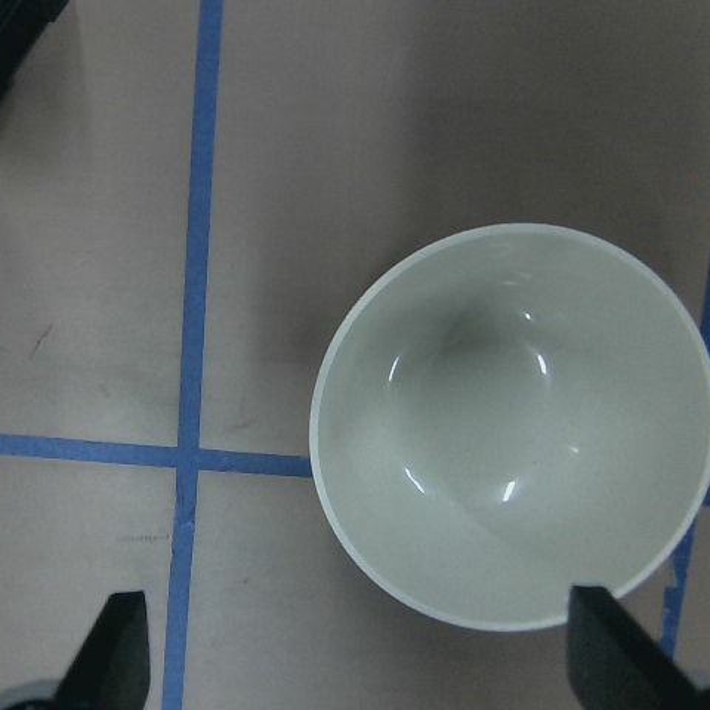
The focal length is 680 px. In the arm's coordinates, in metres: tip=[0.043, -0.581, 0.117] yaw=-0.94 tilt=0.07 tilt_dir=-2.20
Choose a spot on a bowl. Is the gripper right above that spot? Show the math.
Bowl: at (516, 426)
Going straight down, the gripper lands at: (324, 446)
Offset right in the image ≈ 0.080 m
Offset up in the image ≈ 0.007 m
Image right, in the arm's axes = (cos(yaw), sin(yaw)) = (cos(-0.94), sin(-0.94)) = (0.590, -0.808)
Image up, in the arm's axes = (-sin(yaw), cos(yaw)) = (0.808, 0.590)
Move = offset right × image right + offset up × image up = 0.080 × (0.590, -0.808) + 0.007 × (0.808, 0.590) = (0.053, -0.061) m
Target = tip + move = (0.043, -0.581) + (0.053, -0.061) = (0.096, -0.642) m
Length of the move = √(0.053² + (-0.061)²) = 0.081 m
Lined up (within 0.02 m)? 0.081 ≥ 0.02, so no
